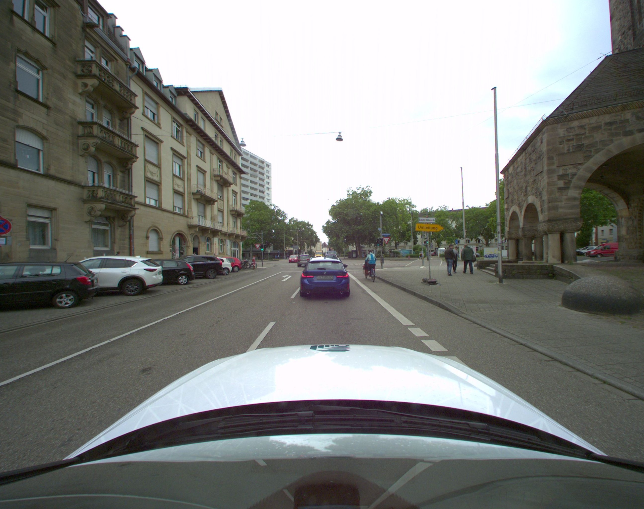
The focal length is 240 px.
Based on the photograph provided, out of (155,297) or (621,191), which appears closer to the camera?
(155,297)

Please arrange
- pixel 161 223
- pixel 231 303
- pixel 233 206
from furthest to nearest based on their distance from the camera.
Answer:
pixel 233 206, pixel 161 223, pixel 231 303

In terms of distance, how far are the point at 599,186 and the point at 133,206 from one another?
96.7ft

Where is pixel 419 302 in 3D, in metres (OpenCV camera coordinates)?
(2.93, 1.53, 7.58)

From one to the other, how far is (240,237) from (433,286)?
33.4 meters

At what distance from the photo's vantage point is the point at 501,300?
6659mm

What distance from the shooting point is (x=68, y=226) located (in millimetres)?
13333

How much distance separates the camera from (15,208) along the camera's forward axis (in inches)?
437

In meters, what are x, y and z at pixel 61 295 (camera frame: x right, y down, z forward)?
(-8.51, 1.35, 7.74)

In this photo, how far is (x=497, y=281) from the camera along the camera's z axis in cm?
1024

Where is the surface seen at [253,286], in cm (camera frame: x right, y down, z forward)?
(-381, 171, 1263)

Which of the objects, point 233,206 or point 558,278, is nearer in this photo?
point 558,278

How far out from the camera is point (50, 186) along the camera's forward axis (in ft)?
41.2

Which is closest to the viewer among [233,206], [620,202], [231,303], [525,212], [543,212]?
[231,303]

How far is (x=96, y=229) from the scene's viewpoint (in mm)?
15819

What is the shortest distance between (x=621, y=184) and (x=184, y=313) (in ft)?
71.5

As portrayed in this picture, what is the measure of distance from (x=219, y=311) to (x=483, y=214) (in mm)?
90978

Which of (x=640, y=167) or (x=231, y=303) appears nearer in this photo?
(x=231, y=303)

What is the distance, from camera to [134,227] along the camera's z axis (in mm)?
17921

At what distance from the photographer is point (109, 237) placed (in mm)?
16206

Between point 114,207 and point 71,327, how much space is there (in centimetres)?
1311

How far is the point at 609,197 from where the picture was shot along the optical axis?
563 inches

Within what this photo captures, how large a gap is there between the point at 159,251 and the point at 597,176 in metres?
30.6
